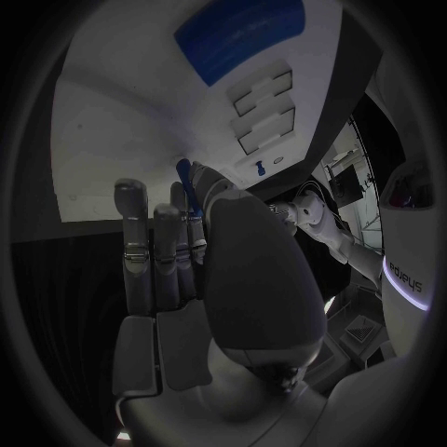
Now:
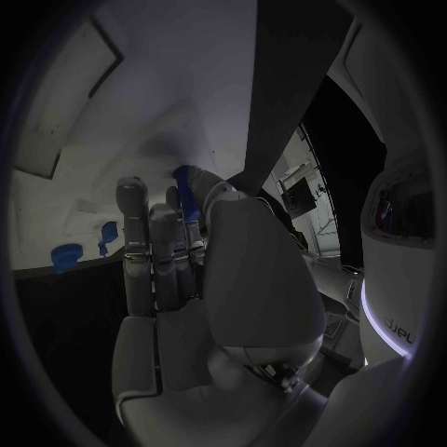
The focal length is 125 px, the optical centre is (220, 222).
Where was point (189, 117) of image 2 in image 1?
[291, 137]
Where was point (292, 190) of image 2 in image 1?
[340, 177]
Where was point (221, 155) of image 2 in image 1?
[295, 151]
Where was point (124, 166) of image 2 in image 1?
[259, 153]
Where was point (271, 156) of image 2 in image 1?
[322, 150]
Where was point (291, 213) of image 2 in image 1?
[337, 201]
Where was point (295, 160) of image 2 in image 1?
[343, 147]
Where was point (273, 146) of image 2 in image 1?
[323, 144]
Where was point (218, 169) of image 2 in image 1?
[291, 158]
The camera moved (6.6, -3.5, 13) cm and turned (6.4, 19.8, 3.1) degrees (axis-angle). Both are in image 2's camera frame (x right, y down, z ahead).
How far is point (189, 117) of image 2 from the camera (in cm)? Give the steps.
Match in image 1: (291, 137)
Lens distortion: too large to triangulate
Estimated depth ≈ 7.6 cm
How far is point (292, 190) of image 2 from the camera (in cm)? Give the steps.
Match in image 1: (340, 177)
Lens distortion: too large to triangulate
Estimated depth ≈ 149.4 cm
